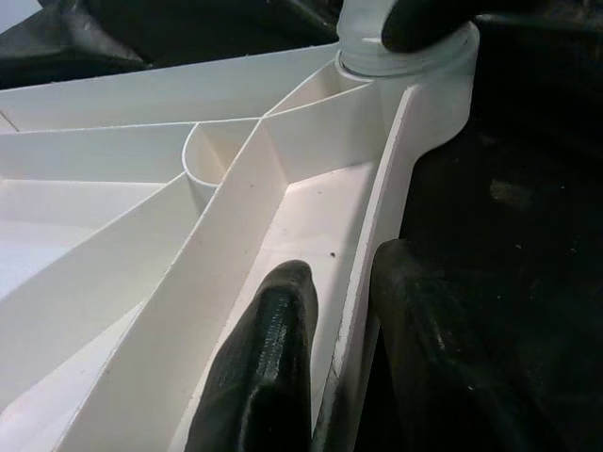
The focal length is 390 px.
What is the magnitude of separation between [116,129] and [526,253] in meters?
0.19

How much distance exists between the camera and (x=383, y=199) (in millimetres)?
106

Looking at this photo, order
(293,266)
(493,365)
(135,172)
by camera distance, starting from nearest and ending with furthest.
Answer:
1. (493,365)
2. (293,266)
3. (135,172)

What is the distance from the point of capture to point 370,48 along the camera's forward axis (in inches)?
5.06

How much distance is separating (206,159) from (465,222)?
0.371 feet

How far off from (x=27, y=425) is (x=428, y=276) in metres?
0.14

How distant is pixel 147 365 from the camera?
0.10m

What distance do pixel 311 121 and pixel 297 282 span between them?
0.319 feet

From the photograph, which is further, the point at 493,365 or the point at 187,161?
the point at 187,161

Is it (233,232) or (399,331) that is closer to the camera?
(399,331)

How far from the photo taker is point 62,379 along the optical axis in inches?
5.40

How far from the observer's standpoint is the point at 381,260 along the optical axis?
0.284ft

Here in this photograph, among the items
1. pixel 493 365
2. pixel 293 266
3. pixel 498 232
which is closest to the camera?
pixel 493 365

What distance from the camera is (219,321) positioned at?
0.13m

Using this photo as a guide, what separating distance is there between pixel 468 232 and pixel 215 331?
0.09 meters

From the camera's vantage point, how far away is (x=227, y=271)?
0.14 m

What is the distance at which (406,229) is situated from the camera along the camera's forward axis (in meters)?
0.14

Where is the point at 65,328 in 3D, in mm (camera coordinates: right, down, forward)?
(-86, 37, 137)

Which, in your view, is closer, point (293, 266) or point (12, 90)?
point (293, 266)

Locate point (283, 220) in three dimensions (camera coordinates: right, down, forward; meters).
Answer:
(-0.010, -0.002, 0.166)

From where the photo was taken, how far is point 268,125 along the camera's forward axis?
0.544ft

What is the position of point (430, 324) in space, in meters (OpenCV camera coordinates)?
(0.021, 0.016, 0.064)

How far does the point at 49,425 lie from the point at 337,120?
0.15m
